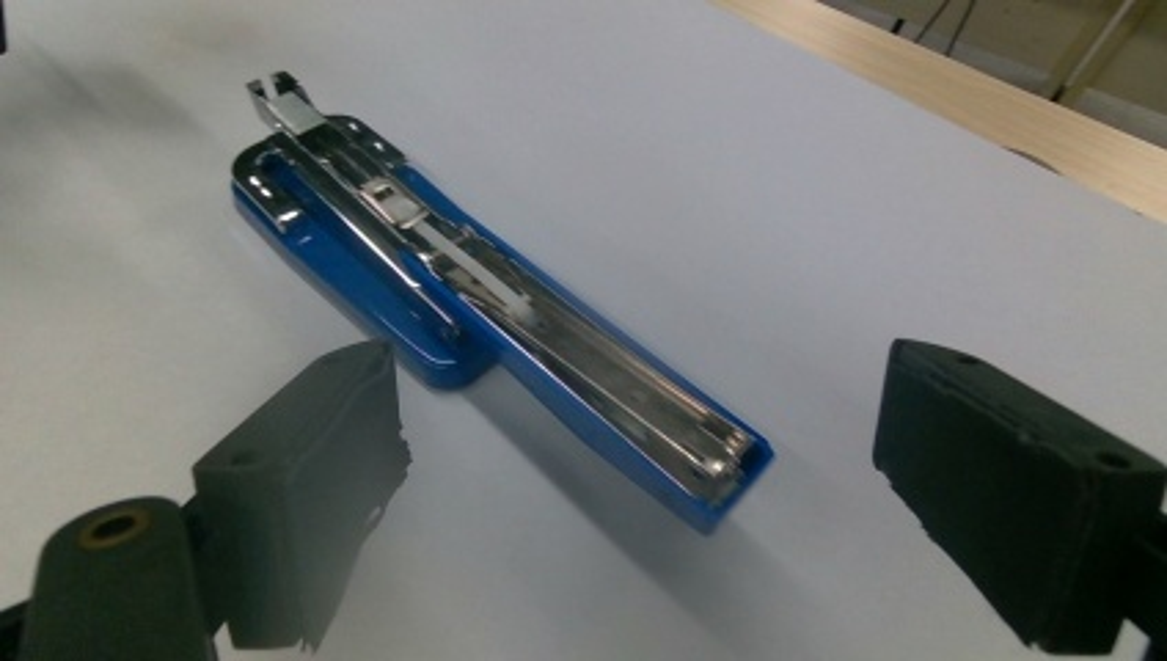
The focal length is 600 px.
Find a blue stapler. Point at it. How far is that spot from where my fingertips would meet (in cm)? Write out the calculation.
Where the fingertips would meet: pixel (629, 364), depth ≈ 11.2 cm
Blue stapler: pixel (414, 268), depth ≈ 17.7 cm
Forward = object depth − fingertip depth = 17.7 − 11.2 = 6.5 cm
Right of the fingertips ≈ -5.9 cm
Down from the fingertips ≈ -2.5 cm
Straight-line distance = √(forward² + right² + down²) = √(6.5² + (-5.9)² + (-2.5)²) = 9.1 cm
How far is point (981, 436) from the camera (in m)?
0.07
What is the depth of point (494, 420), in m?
0.18
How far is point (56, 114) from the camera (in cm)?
26.1
